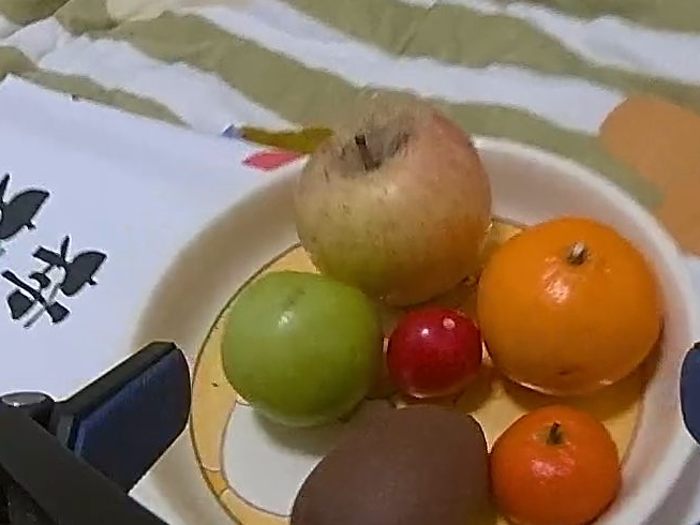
1. Suppose the green apple at <301, 350> was accidentally set down in the large orange at <569, 304>'s spot. To return it, should it go right or left in this view?
(a) left
(b) right
a
2. Which horizontal direction in the camera image points from the large orange at <569, 304> toward the kiwi: left or right?
(a) right
(b) left
b
3. If someone behind the camera can't find the kiwi, should I say check to the left or right of the small orange at <553, 468>?
(a) left
(b) right
a
4. The small orange at <553, 468> would end up on which side, right or left, if the picture were turned through 360°?
(a) right
(b) left
a
